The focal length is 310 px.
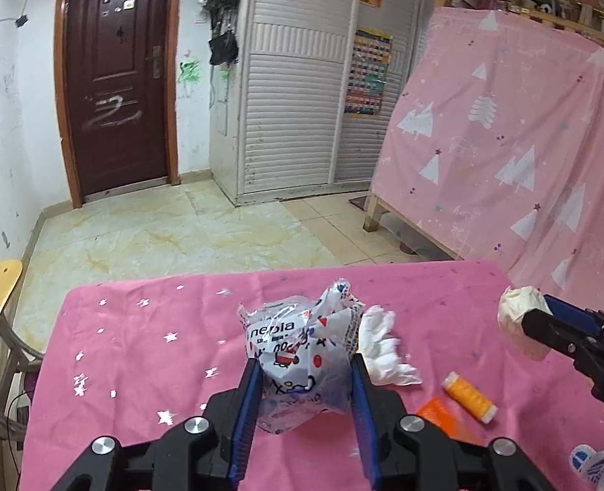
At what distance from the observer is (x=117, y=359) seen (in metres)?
0.22

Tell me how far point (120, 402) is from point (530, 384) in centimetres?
37.3

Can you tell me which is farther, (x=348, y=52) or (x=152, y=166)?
(x=152, y=166)

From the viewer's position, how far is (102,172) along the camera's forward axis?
2.01 m

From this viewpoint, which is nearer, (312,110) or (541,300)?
(541,300)

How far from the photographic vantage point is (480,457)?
0.192ft

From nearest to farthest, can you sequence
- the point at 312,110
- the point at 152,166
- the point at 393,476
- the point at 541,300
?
the point at 393,476 < the point at 541,300 < the point at 312,110 < the point at 152,166

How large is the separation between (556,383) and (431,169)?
4.647 feet

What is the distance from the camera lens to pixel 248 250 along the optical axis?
1678 millimetres

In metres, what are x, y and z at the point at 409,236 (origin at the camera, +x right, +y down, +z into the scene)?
(0.636, -0.062, 1.778)

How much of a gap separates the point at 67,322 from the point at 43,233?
7.006 feet

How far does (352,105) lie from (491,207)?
4.287 feet

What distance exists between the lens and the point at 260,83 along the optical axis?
66.33 inches

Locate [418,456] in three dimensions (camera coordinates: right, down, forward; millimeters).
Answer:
(29, 50, 60)

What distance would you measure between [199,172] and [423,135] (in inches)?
67.95

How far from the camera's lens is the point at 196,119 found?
7.127ft

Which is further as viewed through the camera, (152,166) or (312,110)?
(152,166)

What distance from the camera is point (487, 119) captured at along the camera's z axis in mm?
1216

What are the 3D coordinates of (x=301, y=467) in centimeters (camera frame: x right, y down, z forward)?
(-0.1, 14.6, 16.9)

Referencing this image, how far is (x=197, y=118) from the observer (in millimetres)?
2167

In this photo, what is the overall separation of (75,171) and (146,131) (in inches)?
24.57

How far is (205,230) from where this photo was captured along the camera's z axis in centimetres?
181.3

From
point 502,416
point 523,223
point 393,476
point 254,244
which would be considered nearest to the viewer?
point 393,476
